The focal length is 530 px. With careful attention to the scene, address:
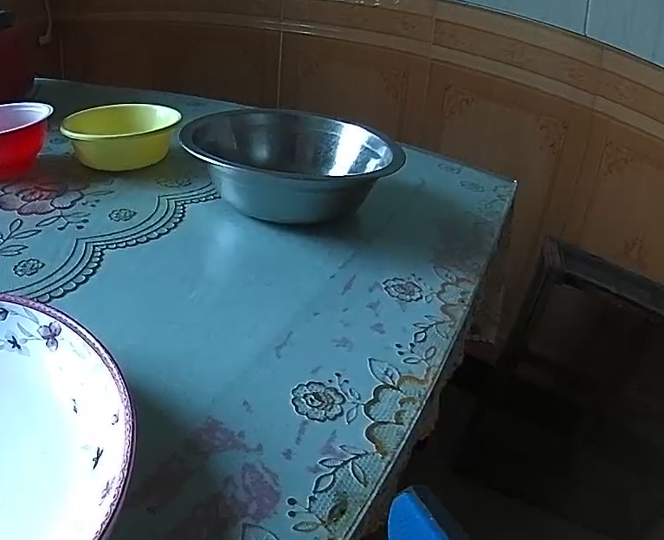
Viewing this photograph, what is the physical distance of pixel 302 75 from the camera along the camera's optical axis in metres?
1.347

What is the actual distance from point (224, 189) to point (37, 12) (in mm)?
1620

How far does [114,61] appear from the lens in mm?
1531

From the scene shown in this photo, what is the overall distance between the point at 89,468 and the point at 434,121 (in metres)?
1.218

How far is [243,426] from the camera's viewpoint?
0.234m

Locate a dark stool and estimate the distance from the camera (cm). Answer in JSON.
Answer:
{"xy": [628, 398], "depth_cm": 109.8}

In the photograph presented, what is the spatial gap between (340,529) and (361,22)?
125.6 cm

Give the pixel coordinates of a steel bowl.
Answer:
[292,163]

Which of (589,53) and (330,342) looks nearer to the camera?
(330,342)

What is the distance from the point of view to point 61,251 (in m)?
0.336

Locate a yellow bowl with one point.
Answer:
(121,135)

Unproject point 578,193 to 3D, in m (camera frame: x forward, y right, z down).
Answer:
(1.168, 0.599, -0.189)

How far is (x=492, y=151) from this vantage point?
1.227 meters

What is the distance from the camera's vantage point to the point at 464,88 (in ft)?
3.922

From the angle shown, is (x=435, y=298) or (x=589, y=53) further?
(x=589, y=53)

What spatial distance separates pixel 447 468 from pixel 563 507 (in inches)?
13.07

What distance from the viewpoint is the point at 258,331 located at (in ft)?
0.967

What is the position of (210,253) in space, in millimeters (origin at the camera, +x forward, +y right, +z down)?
(361, -83, -12)

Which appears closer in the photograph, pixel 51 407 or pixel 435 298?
pixel 51 407

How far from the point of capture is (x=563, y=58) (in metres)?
1.070
